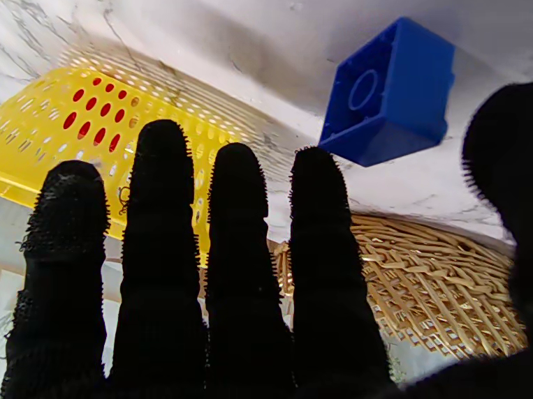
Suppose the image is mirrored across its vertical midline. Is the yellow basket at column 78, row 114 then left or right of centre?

right

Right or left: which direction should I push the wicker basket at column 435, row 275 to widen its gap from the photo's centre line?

right

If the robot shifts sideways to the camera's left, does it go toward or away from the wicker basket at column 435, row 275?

away from

